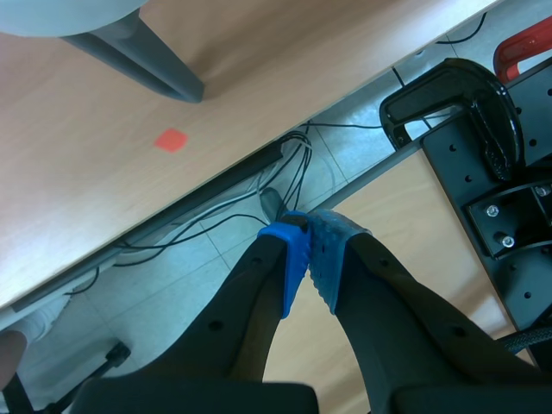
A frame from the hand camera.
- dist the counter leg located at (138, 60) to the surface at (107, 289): 1057 millimeters.
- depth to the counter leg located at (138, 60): 180 millimeters.
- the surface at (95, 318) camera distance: 1087 millimeters.
